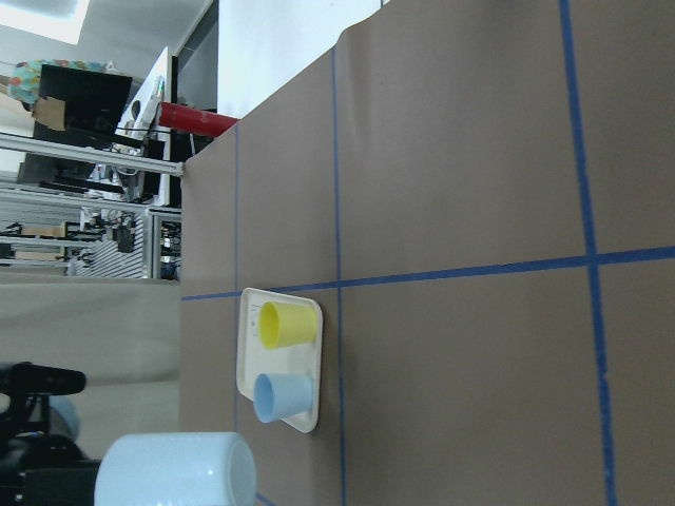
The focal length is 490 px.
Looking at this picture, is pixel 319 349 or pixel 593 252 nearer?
pixel 593 252

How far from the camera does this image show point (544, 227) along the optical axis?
481 millimetres

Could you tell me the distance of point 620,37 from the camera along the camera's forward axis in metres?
0.43

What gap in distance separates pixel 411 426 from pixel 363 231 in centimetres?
27.8

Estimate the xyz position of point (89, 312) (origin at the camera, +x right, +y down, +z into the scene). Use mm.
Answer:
(-899, 220, 1755)

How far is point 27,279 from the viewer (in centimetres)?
167.7

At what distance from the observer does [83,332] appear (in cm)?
174.6

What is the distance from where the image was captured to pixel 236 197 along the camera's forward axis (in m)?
1.12

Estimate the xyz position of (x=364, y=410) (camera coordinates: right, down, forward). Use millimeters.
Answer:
(37, 227, 694)

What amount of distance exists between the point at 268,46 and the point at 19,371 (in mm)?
1046

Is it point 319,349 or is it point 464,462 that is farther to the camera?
point 319,349

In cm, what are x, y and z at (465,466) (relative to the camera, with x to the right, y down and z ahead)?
(14.1, 23.9, 54.2)

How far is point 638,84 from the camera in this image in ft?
1.36

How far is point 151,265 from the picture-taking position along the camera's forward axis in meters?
1.95

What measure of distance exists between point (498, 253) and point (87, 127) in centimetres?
206.4

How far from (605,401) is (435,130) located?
1.173 feet

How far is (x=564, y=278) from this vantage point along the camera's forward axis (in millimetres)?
460

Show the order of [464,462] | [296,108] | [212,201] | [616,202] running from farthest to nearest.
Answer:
[212,201], [296,108], [464,462], [616,202]

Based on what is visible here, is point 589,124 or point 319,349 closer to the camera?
point 589,124

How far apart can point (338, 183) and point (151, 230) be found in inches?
55.08

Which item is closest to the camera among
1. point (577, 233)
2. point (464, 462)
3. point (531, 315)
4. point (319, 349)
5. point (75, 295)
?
point (577, 233)

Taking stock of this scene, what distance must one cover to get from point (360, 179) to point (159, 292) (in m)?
1.40

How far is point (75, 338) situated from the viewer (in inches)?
68.12
